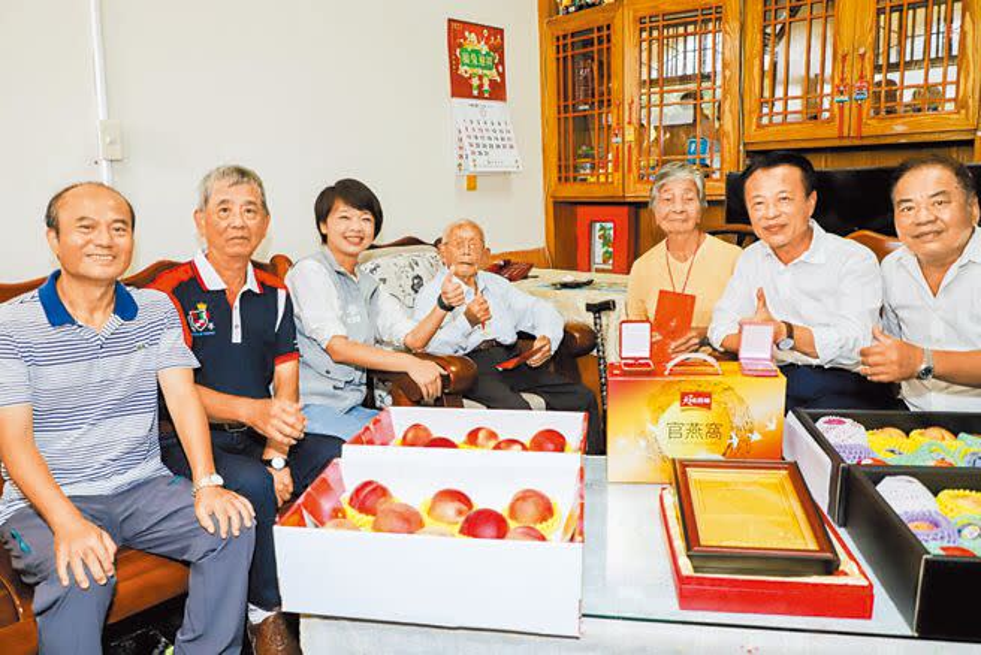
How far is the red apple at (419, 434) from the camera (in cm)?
142.1
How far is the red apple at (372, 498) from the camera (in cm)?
116.3
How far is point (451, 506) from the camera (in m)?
1.12
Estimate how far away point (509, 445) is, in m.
1.37
